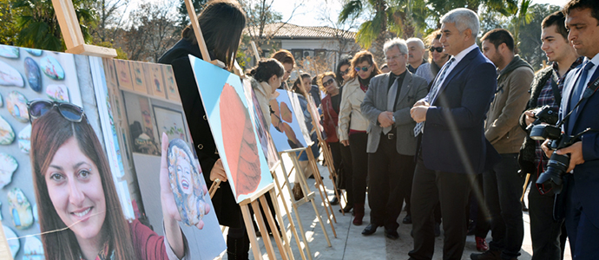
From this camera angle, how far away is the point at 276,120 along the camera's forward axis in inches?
145

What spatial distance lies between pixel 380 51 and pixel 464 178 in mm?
24976

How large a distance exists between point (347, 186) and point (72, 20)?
3993 mm

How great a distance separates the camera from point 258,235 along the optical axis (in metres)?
3.86

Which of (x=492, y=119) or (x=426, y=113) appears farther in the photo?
(x=492, y=119)

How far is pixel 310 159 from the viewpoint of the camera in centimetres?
425

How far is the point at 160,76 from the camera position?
1584 mm

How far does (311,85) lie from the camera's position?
750 centimetres

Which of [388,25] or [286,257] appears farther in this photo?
[388,25]

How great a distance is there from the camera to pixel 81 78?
118cm

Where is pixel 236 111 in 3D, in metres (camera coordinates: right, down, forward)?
(-0.30, -0.09, 2.05)

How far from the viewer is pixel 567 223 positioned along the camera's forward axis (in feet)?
6.46

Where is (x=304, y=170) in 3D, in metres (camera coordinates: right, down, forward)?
(0.07, 0.57, 6.00)

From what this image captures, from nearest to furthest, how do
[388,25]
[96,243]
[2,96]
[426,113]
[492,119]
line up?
[2,96]
[96,243]
[426,113]
[492,119]
[388,25]

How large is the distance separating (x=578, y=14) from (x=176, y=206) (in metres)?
1.80

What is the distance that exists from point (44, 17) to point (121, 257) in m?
15.1

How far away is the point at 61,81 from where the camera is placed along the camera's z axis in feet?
3.61

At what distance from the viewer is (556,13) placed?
2402 millimetres

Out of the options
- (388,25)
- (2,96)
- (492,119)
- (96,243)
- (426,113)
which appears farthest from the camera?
(388,25)

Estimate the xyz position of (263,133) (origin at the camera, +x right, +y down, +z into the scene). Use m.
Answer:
(-0.22, 0.02, 2.64)

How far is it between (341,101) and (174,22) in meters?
26.8

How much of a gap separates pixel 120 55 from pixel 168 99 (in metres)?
16.5

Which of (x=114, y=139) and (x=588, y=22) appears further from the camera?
(x=588, y=22)
